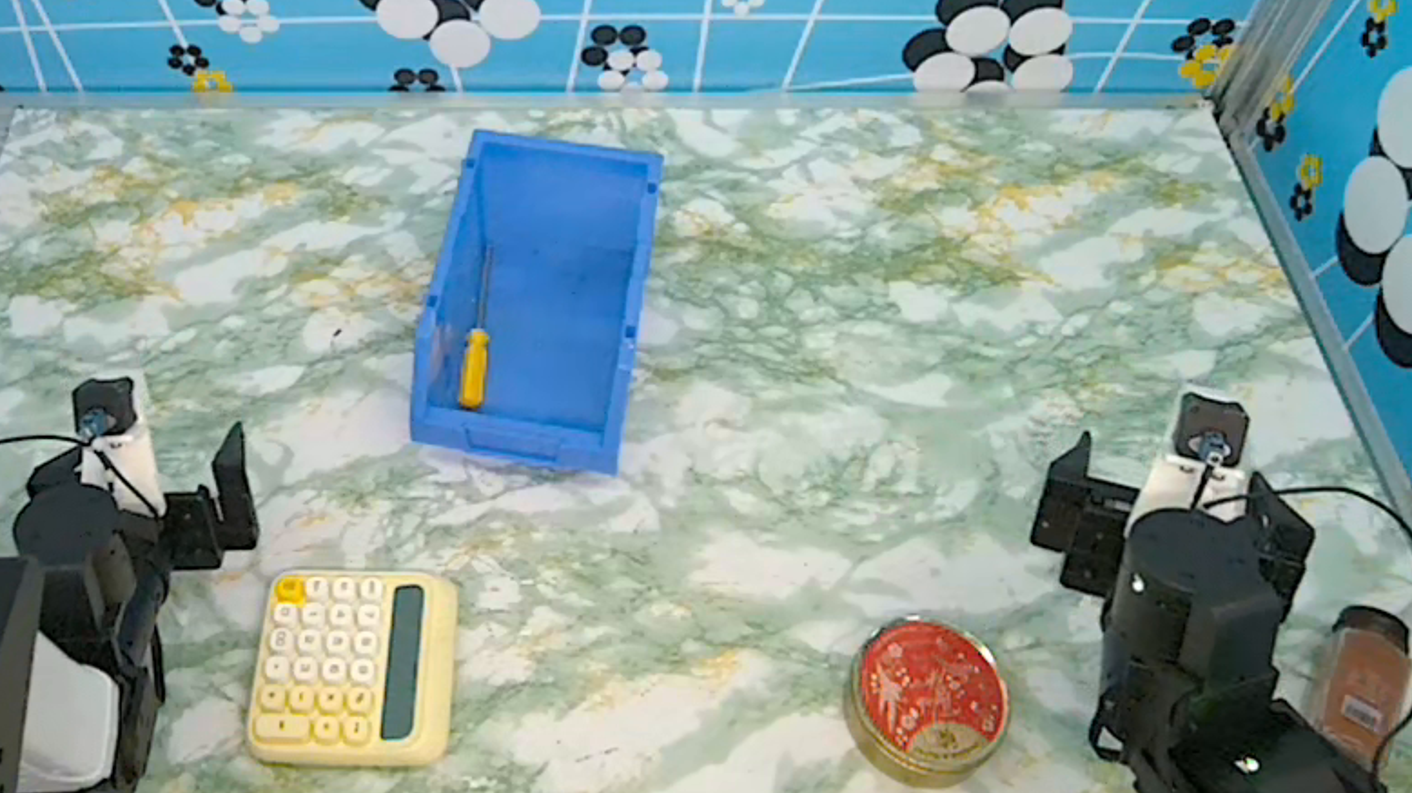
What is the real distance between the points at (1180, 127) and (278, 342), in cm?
82.2
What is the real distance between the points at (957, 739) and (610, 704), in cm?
21.7
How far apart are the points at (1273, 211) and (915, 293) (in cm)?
38.1
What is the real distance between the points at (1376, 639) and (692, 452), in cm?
45.9
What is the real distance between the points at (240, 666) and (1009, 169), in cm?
76.5
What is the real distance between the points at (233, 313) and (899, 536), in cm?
54.1
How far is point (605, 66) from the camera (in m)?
1.25
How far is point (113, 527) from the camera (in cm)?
73.0
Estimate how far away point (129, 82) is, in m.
1.26
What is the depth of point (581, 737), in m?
0.87
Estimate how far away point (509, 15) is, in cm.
120.3
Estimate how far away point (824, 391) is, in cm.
103.1
